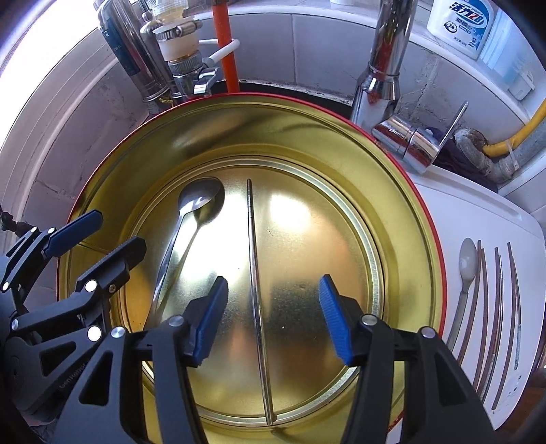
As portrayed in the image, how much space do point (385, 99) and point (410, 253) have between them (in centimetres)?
14.1

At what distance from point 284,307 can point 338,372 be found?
2.89 inches

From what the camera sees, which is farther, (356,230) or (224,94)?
(356,230)

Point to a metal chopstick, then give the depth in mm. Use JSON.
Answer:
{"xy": [256, 290], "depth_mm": 162}

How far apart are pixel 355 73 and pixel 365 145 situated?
223 millimetres

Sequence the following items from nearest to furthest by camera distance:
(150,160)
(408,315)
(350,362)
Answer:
(350,362) → (408,315) → (150,160)

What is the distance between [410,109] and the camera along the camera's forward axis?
23.5cm

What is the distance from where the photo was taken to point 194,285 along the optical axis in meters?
0.168

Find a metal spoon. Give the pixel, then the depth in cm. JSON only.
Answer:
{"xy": [195, 194], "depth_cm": 18.2}

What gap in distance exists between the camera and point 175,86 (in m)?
0.235

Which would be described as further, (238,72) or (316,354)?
(238,72)

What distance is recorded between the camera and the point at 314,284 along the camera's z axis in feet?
0.523

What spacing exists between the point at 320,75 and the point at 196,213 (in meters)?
0.277

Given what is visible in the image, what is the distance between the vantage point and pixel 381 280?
151 mm

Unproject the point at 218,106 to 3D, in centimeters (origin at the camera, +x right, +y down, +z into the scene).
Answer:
(-4.4, -9.3, 13.7)

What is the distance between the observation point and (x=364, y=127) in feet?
0.613

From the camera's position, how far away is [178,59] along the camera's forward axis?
0.321ft

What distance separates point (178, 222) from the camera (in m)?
0.186

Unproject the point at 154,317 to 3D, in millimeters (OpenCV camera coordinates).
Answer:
(-114, 85, 161)

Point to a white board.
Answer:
[478,212]

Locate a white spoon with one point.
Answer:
(467, 263)

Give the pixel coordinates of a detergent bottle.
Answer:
(460, 24)
